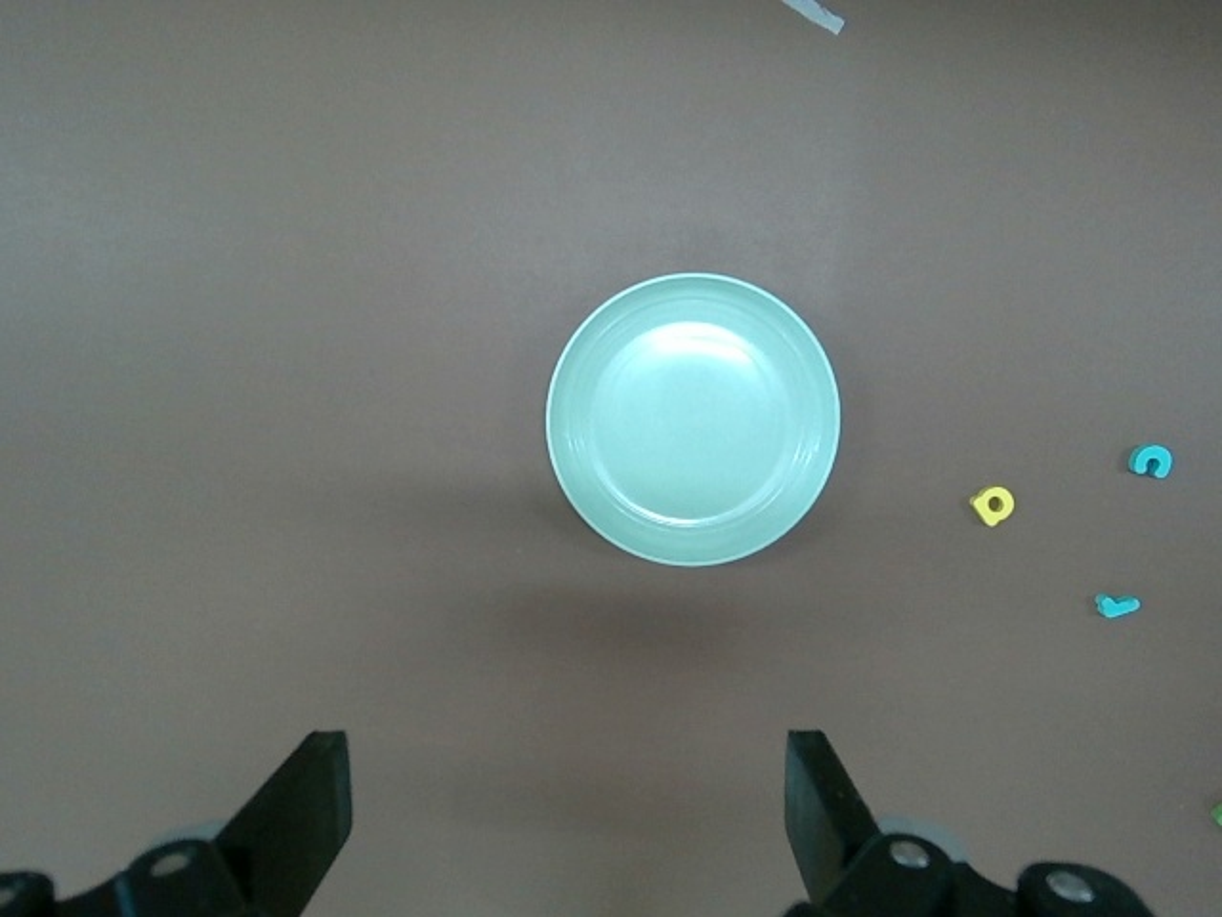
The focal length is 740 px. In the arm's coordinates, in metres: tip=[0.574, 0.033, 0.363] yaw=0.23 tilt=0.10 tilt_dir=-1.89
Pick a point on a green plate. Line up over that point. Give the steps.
Green plate: at (694, 400)
Going straight down, the gripper lands at: (628, 467)
Error right in the picture ≈ 0.046 m
Error up in the picture ≈ 0.047 m
Picture right, in the arm's axes = (cos(yaw), sin(yaw)) = (cos(0.23), sin(0.23)) = (0.974, 0.228)
Picture up, in the arm's axes = (-sin(yaw), cos(yaw)) = (-0.228, 0.974)
Move = error right × picture right + error up × picture up = 0.046 × (0.974, 0.228) + 0.047 × (-0.228, 0.974) = (0.034, 0.056) m
Target = tip + move = (0.574, 0.033) + (0.034, 0.056) = (0.608, 0.089) m
Distance to move = √(0.034² + 0.056²) = 0.066 m
Lined up already (within 0.02 m)? 0.066 ≥ 0.02, so no
